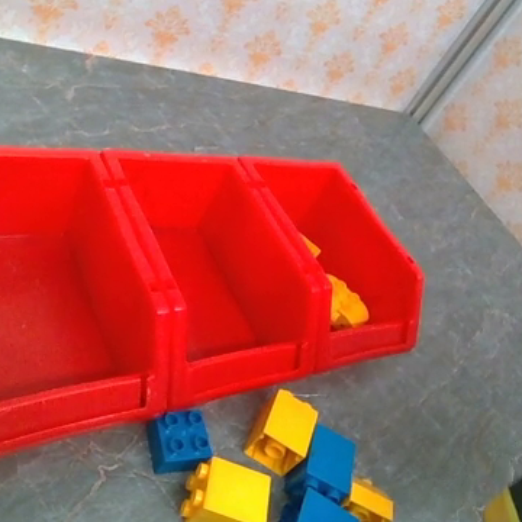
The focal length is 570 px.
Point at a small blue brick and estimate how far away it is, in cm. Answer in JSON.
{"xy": [179, 437], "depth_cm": 34.6}
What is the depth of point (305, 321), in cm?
40.7
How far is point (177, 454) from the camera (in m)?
0.337
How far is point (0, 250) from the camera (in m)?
0.401
